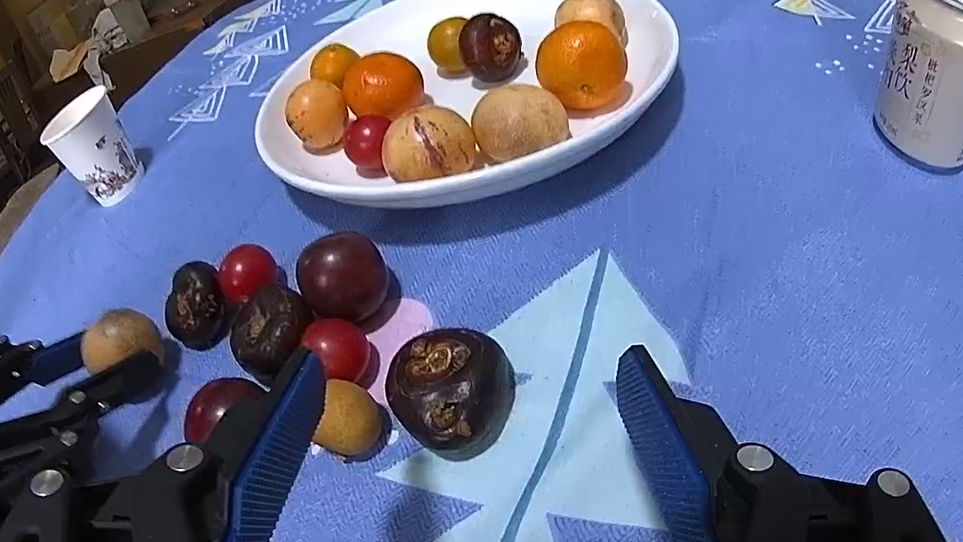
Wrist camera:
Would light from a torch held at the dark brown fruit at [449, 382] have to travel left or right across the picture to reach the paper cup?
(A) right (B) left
B
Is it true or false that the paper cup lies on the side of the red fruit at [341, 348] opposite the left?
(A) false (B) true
A
